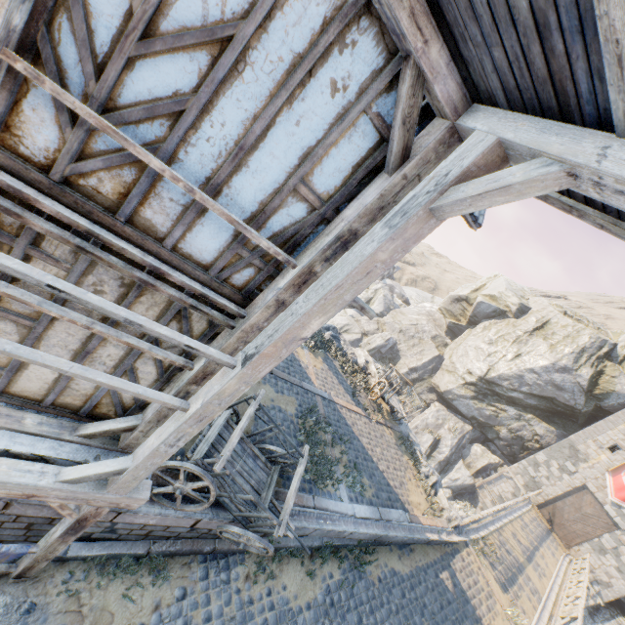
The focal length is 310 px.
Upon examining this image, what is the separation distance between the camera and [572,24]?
4.59 feet

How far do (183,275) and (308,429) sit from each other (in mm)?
7696

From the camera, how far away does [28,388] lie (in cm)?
396

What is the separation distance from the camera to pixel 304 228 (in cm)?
331

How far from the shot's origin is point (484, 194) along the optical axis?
2094mm

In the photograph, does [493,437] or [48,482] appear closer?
[48,482]

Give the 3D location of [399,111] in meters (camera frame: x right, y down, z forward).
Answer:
(0.72, -1.65, 2.57)

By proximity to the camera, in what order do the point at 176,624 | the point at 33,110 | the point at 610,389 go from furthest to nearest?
1. the point at 610,389
2. the point at 176,624
3. the point at 33,110

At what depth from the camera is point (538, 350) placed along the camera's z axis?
1144 inches

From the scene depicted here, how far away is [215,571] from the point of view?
278 inches

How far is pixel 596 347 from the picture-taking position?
27250 mm

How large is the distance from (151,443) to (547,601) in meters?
20.5

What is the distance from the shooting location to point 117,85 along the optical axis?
91.4 inches

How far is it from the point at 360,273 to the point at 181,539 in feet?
24.7

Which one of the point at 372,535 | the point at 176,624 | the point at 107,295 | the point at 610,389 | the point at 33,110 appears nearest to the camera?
the point at 33,110

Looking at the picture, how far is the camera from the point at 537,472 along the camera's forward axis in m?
25.7

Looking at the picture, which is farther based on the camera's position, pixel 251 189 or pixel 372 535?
pixel 372 535

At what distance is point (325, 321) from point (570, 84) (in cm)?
219

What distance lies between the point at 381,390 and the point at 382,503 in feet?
17.3

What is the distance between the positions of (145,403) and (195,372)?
1.39 meters

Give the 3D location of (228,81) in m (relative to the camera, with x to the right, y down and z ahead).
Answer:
(-0.66, -1.80, 2.44)

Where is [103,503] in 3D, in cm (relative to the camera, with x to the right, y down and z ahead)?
(-283, 258, 422)

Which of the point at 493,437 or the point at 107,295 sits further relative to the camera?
the point at 493,437
